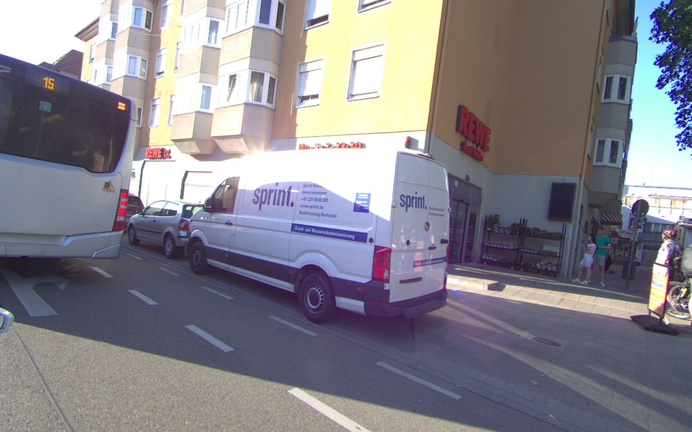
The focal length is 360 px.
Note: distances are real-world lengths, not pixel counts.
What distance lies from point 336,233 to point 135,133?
12.6 ft

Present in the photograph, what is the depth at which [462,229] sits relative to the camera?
43.5 ft

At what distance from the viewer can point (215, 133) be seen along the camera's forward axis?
14.4m

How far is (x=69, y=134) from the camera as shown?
5.24 meters

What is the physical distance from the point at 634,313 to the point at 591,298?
127 centimetres

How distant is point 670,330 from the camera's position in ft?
19.9

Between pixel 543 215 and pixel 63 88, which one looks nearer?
pixel 63 88

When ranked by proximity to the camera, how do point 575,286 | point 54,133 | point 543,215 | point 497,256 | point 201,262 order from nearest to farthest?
point 54,133
point 201,262
point 575,286
point 543,215
point 497,256

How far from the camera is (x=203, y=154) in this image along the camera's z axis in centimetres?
1657

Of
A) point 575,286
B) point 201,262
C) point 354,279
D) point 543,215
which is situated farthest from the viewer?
point 543,215

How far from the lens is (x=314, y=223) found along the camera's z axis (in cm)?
536

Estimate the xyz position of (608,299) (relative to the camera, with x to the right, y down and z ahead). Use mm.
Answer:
(6466, 1764, 8800)

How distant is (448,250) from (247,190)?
3.72 metres

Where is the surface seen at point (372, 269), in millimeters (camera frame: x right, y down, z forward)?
(321, 553, 4644)

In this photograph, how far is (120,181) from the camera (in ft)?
19.1

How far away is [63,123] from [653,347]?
9410 millimetres

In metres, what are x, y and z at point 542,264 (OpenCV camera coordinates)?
(7.03, 1.35, 12.81)

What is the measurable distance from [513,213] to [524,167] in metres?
1.79

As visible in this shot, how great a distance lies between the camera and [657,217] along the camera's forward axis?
49.0m

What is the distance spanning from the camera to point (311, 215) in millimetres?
5419

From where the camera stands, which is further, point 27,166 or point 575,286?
point 575,286

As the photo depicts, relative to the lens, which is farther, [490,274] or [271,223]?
[490,274]

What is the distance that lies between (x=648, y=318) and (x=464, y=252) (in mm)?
6816
